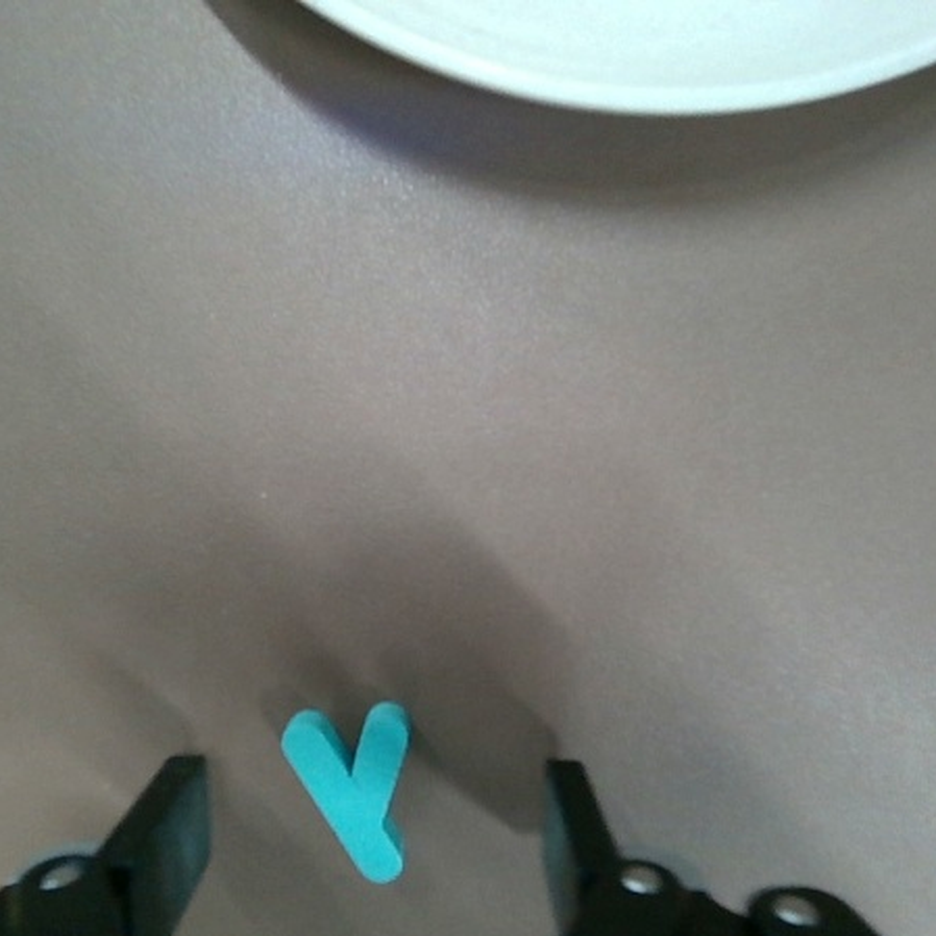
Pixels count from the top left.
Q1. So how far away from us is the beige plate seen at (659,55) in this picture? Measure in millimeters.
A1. Somewhere near 121 mm.

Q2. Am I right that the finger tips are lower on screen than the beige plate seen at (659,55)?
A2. Yes.

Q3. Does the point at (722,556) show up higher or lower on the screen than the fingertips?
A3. In the camera image, the point at (722,556) appears higher than the fingertips.

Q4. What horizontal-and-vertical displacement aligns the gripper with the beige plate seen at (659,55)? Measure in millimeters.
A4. You'd go 44 mm right and 131 mm up.

